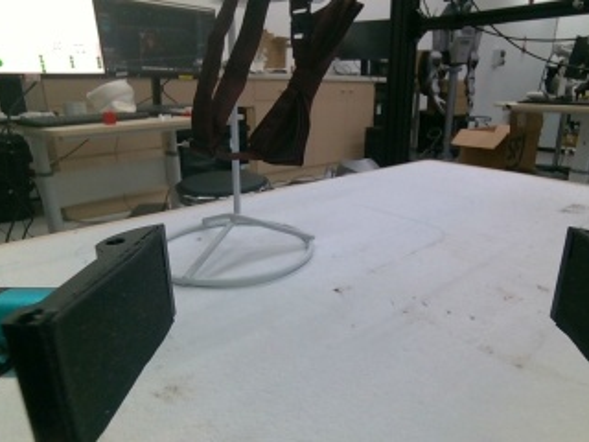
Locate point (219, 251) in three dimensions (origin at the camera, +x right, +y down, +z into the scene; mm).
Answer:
(-63, 26, 350)

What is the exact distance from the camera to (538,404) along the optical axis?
0.174m

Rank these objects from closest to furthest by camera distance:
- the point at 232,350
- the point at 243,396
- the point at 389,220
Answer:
the point at 243,396, the point at 232,350, the point at 389,220

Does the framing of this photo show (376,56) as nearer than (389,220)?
No

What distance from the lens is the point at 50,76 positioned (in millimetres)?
1548

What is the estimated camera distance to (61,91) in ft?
5.889

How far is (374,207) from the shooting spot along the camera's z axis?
461 mm

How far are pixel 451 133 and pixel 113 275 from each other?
3958 mm

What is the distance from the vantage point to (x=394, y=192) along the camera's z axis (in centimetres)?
52.5

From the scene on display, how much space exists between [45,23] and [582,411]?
1.847m

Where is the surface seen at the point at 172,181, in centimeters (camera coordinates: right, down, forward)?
(-61.8, -20.2, 208.3)

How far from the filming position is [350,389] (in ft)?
0.618

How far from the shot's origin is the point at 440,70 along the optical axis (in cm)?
356.1

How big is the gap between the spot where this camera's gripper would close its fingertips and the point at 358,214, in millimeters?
330

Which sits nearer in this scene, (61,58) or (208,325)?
(208,325)

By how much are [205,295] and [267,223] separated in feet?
0.453

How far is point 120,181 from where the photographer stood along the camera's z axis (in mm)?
1904

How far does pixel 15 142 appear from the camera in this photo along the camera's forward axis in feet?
7.266

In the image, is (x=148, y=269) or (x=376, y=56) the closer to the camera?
(x=148, y=269)

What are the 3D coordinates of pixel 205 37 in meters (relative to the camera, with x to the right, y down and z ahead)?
(-0.425, -0.883, 1.951)

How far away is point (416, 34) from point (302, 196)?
3.940 feet

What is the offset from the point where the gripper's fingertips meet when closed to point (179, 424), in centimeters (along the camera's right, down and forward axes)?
(-6.6, 7.9, 6.0)

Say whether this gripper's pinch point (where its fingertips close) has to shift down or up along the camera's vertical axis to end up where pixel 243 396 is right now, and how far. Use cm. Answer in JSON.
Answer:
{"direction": "down", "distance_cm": 7.4}

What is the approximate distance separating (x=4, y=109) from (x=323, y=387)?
1817 millimetres

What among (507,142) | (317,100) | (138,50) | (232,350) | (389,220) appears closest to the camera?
(232,350)

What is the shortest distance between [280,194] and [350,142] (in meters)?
3.161

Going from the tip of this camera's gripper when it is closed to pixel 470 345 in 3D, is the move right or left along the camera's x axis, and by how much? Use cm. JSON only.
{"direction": "right", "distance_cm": 8.1}
